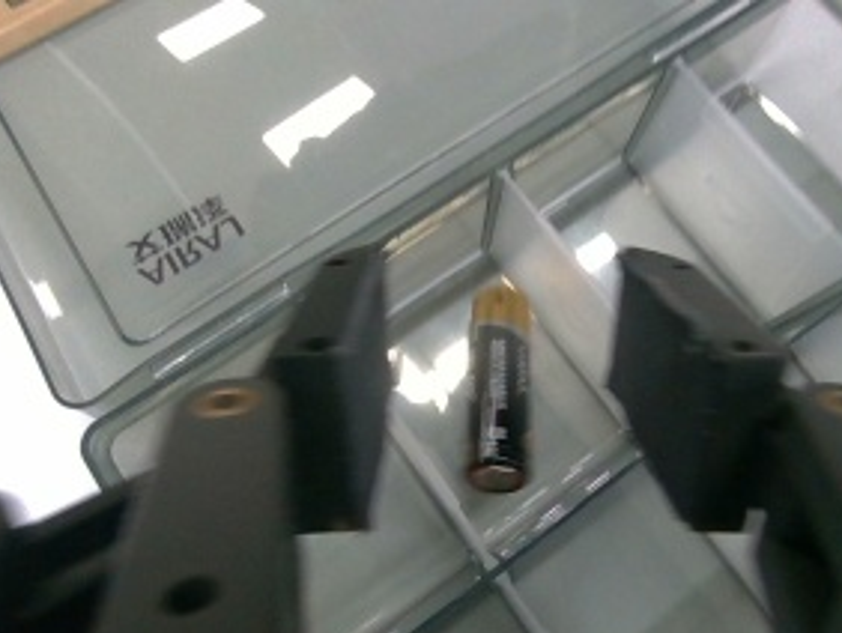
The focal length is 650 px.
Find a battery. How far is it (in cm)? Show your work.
Position in the image: (500, 395)
Endpoints: (497, 491), (501, 282)
Size in the image = √((501 − 497)² + (491 − 282)²) = 209 px
Actual size ≈ 4.9 cm
Depth = focal length × actual size / size in the image = 650 × 4.9 / 209 = 15.2 cm
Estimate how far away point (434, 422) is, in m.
0.160
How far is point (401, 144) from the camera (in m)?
0.179
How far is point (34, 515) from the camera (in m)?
0.152
